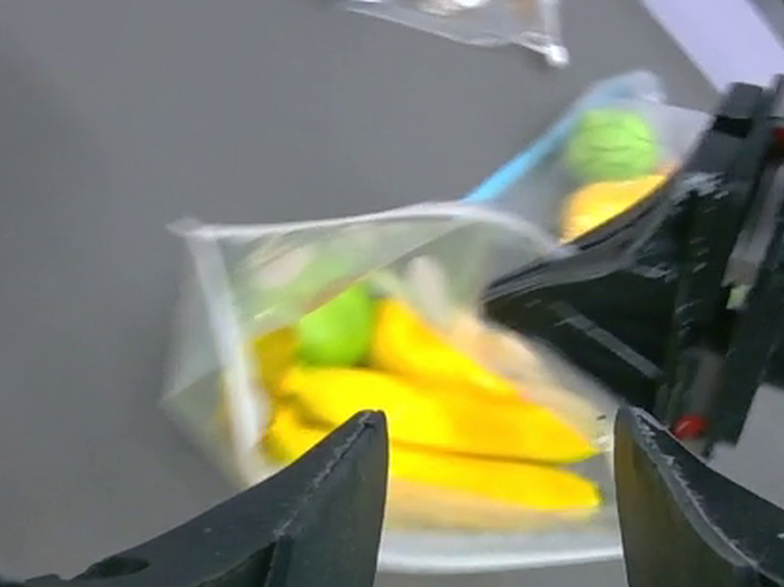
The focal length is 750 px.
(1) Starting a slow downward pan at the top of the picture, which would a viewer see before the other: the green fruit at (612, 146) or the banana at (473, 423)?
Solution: the green fruit
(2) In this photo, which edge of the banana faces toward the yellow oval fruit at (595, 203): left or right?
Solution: right
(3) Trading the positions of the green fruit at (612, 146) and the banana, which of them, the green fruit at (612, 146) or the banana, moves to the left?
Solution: the green fruit
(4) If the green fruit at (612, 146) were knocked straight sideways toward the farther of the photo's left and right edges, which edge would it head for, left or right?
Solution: left
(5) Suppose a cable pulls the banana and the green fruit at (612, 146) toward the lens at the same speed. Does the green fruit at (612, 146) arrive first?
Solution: no
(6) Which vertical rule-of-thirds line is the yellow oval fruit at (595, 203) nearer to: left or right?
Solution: right
